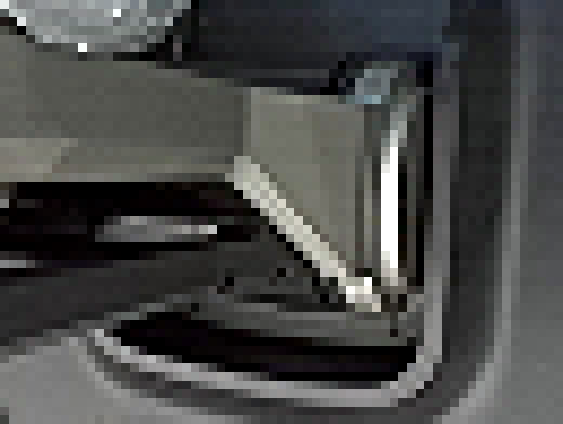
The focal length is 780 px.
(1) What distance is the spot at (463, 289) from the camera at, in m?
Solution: 0.372 m.
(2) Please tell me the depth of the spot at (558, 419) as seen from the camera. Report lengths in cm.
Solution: 36.6 cm, roughly.
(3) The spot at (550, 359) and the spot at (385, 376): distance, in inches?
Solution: That's roughly 3.2 in.
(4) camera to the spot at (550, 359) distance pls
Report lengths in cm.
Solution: It's about 36.5 cm away.
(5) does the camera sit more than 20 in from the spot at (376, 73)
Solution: nope
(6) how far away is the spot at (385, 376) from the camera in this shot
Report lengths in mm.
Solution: 391 mm from the camera.
